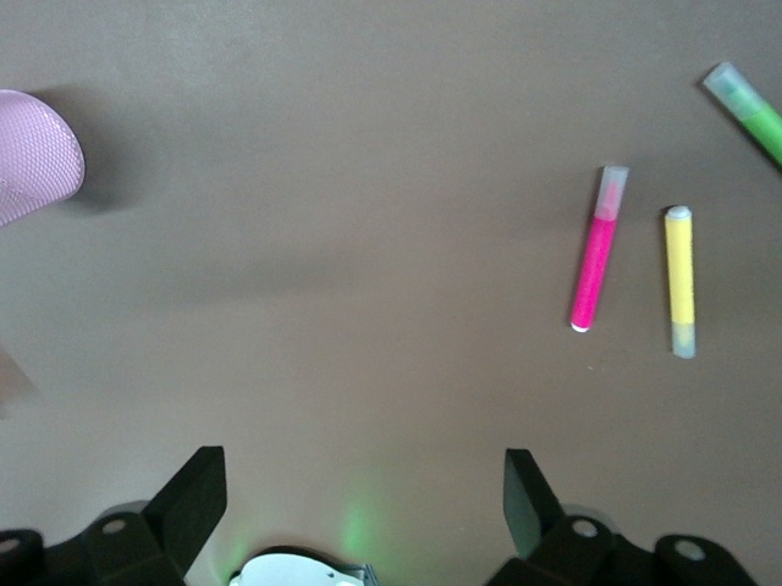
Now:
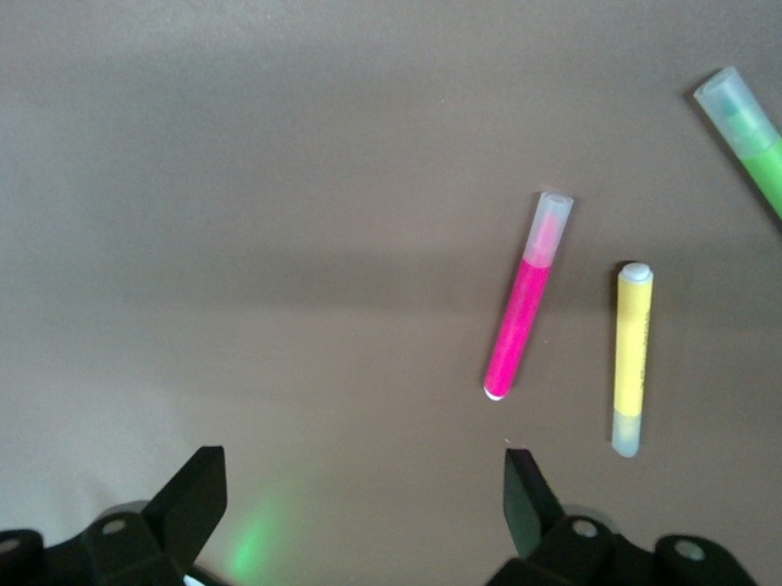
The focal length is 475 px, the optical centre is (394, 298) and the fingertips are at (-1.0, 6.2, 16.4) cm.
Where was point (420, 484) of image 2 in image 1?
[520, 421]
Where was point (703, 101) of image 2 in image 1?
[711, 87]
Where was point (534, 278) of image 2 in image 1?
[605, 230]
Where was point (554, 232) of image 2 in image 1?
[617, 193]
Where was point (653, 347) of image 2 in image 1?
[697, 265]
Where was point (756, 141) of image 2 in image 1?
[751, 107]
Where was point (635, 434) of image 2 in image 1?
[692, 338]
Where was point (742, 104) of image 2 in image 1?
[738, 84]
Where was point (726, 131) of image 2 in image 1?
[729, 103]
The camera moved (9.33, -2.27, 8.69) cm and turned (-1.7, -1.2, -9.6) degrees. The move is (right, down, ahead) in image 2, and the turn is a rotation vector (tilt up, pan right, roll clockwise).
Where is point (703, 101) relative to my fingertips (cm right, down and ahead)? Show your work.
Match in image 1: (711, 87)
Lens distortion: small
Without the rotation = (711, 87) rotated by (1.7, 1.2, 9.6) degrees = (763, 125)
Shift in x = 763 - 703 = 60 px
Pixels from centre = 763 - 394 = 369 px
Depth = (focal length * move right - pixels from centre * move ahead) / shift = (475 * 9.33 - 369 * 8.69) / 60 = (4431.75 - 3206.61) / 60 = 1225.14 / 60 = 20.4 cm
Right of the camera: about 13.5 cm
Down from the camera: about -8.5 cm
From the fingertips = (right, down, depth) - fingertips = (13.5, -8.5, 20.4) - (-1.0, 6.2, 16.4) = (14.5, -14.7, 4.0) cm
Between the fingers? no
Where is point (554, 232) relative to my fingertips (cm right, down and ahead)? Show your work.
Match in image 1: (617, 193)
Lens distortion: small
Without the rotation = (617, 193) rotated by (1.7, 1.2, 9.6) degrees = (646, 217)
Shift in x = 646 - 554 = 92 px
Pixels from centre = 646 - 394 = 252 px
Depth = (focal length * move right - pixels from centre * move ahead) / shift = (475 * 9.33 - 252 * 8.69) / 92 = (4431.75 - 2189.88) / 92 = 2241.87 / 92 = 24.4 cm
Right of the camera = (x - centre x) * depth / focal length = (554 - 394) * 24.4 / 475 = 8.2 cm
Down from the camera = (y - centre y) * depth / focal length = (232 - 298) * 24.4 / 475 = -3.4 cm
From the fingertips = (right, down, depth) - fingertips = (8.2, -3.4, 24.4) - (-1.0, 6.2, 16.4) = (9.2, -9.6, 8.0) cm
Between the fingers? no
